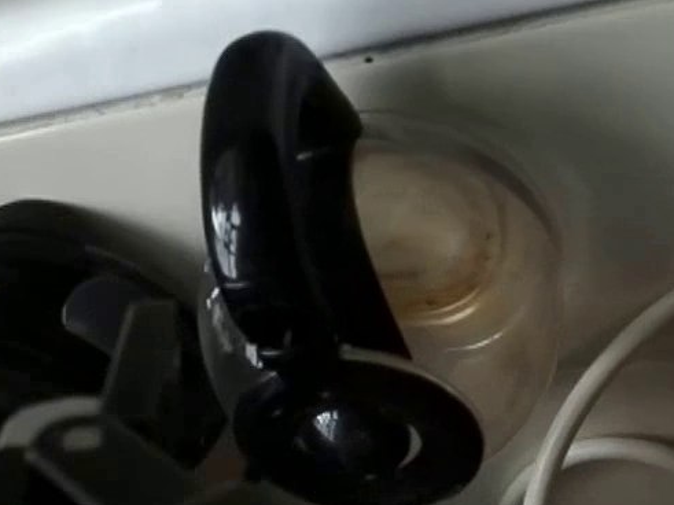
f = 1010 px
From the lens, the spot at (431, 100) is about 0.33 metres away.
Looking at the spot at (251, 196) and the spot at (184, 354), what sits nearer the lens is the spot at (251, 196).
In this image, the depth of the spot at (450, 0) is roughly 0.30 metres.
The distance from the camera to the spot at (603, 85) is 0.32 metres.
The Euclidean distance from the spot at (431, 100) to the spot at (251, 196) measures 0.10 metres.
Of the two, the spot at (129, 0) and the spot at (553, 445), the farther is the spot at (553, 445).
